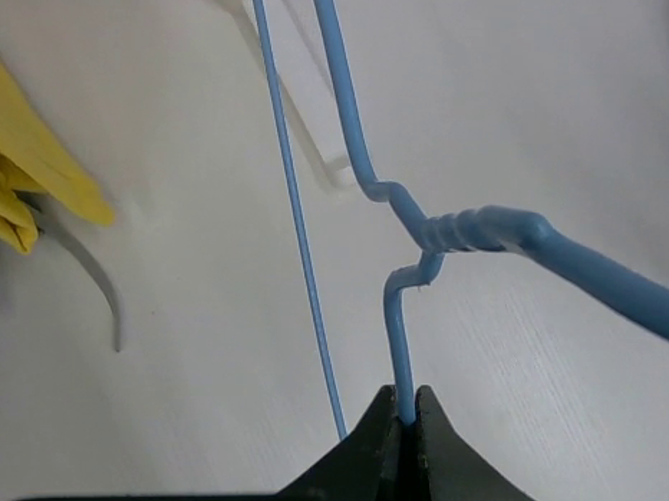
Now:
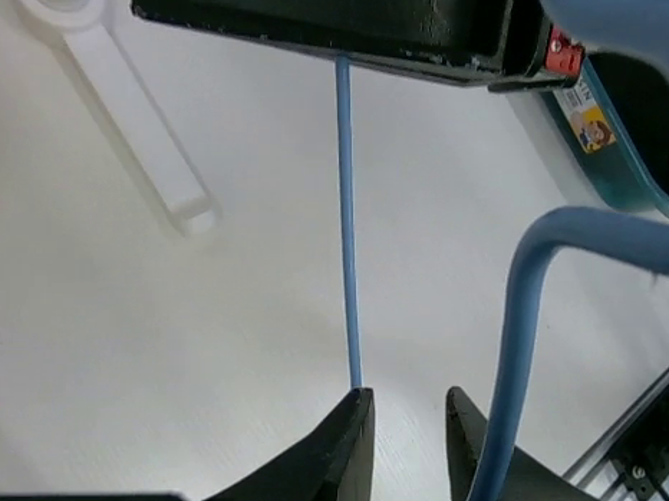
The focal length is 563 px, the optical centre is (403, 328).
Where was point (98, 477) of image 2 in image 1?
[247, 407]
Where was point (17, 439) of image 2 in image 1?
[185, 365]
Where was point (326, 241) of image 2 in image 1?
[477, 197]
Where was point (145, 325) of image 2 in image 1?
[297, 271]
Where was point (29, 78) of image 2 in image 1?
[213, 43]
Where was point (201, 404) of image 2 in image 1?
[342, 350]
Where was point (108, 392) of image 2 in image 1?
[261, 331]
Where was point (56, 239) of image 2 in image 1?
[226, 188]
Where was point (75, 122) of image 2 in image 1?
[248, 82]
